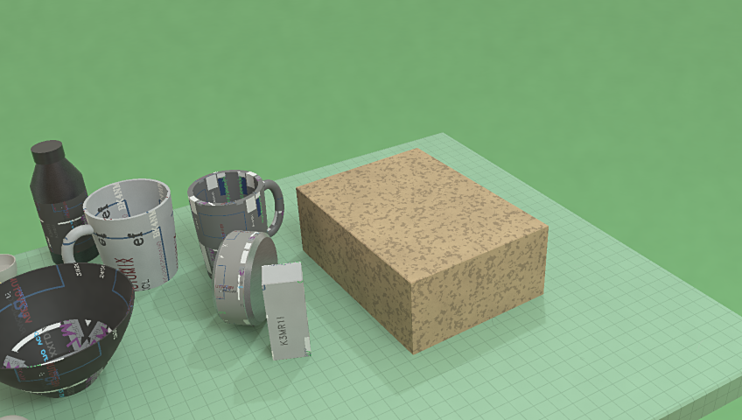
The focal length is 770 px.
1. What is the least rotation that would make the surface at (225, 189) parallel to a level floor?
Approximately 88 degrees.
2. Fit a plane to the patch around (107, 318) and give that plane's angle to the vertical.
Approximately 35 degrees.
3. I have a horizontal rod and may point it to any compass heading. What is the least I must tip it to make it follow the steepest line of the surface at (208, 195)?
Approximately 88 degrees.
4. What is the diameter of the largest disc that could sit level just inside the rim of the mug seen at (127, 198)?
Approximately 8 cm.
